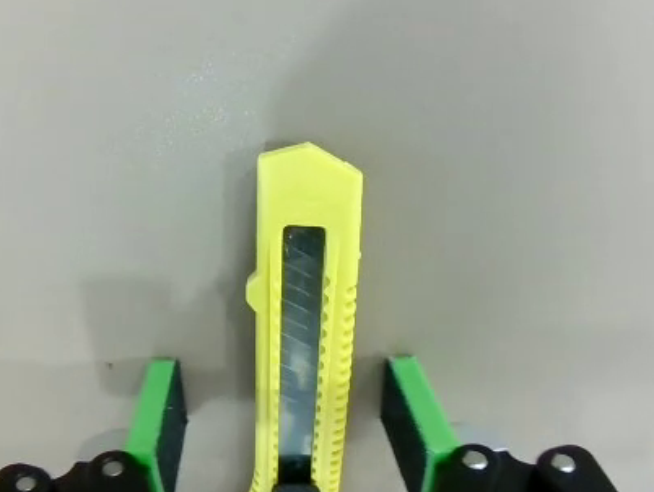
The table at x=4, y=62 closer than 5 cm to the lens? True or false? False.
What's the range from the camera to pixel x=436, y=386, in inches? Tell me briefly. Pixel x=436, y=386 appears at a camera distance of 6.3 in.
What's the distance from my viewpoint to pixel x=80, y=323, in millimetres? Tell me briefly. From where the picture was taken, pixel x=80, y=323 is about 146 mm away.
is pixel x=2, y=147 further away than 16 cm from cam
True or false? False.
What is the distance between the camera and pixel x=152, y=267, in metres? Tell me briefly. Pixel x=152, y=267 has a depth from the camera of 0.140 m.
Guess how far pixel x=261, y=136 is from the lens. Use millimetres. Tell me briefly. Pixel x=261, y=136 sits 127 mm from the camera.
